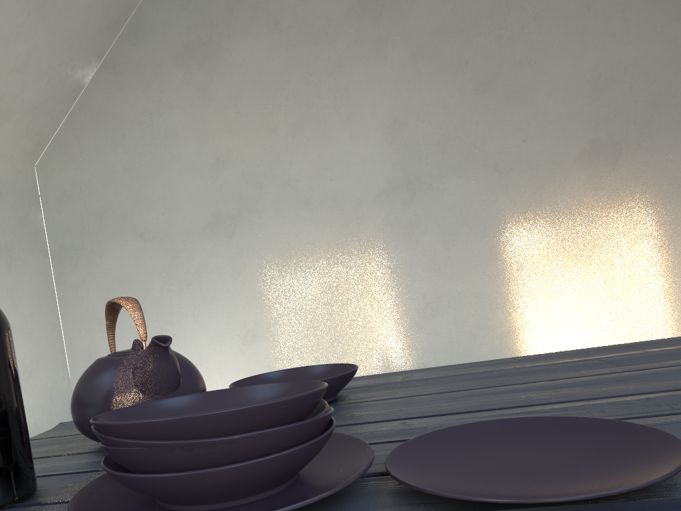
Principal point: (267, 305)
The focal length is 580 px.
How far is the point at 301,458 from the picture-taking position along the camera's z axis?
19.6 inches

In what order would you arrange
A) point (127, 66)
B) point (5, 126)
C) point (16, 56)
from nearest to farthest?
point (16, 56), point (5, 126), point (127, 66)

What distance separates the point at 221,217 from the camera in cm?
433

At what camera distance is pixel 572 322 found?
12.6 feet

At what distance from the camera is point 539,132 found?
3.83m

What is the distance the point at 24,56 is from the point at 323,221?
227 cm

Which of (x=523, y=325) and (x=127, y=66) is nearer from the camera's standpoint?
(x=523, y=325)

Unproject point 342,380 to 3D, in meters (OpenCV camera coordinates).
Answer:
(0.12, 0.12, 0.94)

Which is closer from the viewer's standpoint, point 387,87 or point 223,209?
point 387,87

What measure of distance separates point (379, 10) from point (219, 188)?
1.66 metres

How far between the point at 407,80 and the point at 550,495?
4.04 meters

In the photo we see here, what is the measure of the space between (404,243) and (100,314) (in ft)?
7.82

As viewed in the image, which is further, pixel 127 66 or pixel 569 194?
pixel 127 66

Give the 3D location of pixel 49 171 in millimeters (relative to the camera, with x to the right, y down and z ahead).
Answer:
(-1729, -1063, 4621)

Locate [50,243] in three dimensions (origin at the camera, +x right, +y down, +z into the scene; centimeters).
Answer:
(-173, -49, 464)

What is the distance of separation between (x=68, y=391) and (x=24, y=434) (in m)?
4.15

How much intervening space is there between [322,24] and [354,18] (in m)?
0.22

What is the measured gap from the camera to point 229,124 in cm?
429

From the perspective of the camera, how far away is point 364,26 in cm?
405

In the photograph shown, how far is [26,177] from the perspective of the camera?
4515mm

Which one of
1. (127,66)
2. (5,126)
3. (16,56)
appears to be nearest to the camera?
(16,56)

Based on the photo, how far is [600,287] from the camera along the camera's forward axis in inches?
149

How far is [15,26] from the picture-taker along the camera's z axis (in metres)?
3.62
